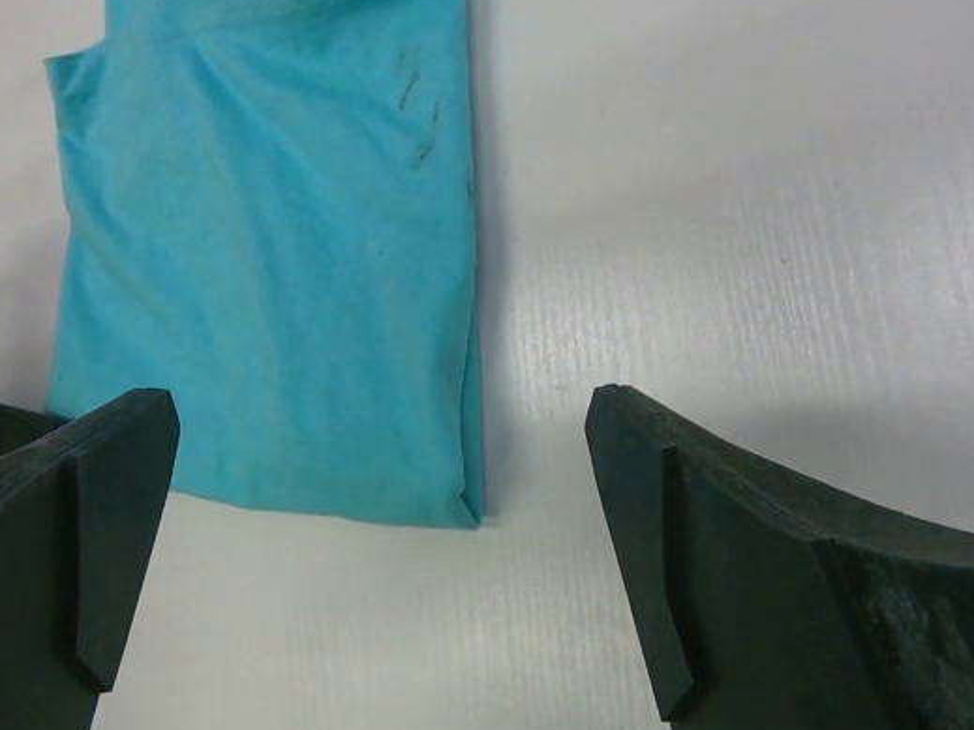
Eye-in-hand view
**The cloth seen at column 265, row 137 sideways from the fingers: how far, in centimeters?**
left: 5.0 cm

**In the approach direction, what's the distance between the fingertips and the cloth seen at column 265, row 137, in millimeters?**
roughly 157 mm

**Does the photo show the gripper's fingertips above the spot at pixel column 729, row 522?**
yes

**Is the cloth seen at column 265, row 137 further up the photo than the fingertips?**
yes

